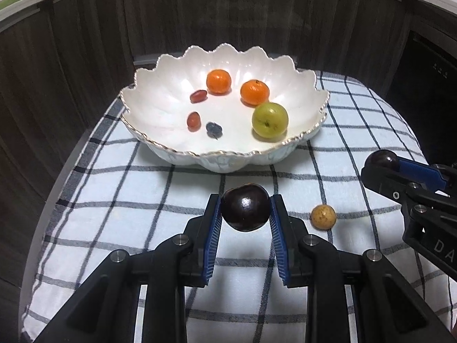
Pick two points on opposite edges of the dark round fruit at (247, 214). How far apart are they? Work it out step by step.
Real span ≈ 2.5 cm
Opposite edges: (239, 187), (253, 230)
Span in the image = √((253 − 239)² + (230 − 187)²) = 45 px
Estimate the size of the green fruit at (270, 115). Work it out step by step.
Real span ≈ 4.5 cm
Opposite edges: (270, 102), (270, 138)
Span in the image = 138 − 102 = 36 px
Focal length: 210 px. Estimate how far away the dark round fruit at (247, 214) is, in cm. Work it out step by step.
Distance = focal length × real span ÷ span in the image = 210 × 2.5 ÷ 45 = 11.7 cm
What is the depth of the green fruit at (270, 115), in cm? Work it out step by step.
Distance = focal length × real span ÷ span in the image = 210 × 4.5 ÷ 36 = 26.2 cm
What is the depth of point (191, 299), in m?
0.145
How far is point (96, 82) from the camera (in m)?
0.687
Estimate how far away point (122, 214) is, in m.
0.196
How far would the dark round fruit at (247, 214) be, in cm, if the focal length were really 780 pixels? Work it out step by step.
Distance = focal length × real span ÷ span in the image = 780 × 2.5 ÷ 45 = 43.3 cm
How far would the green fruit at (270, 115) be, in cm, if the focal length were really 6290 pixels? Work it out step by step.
Distance = focal length × real span ÷ span in the image = 6290 × 4.5 ÷ 36 = 786.2 cm
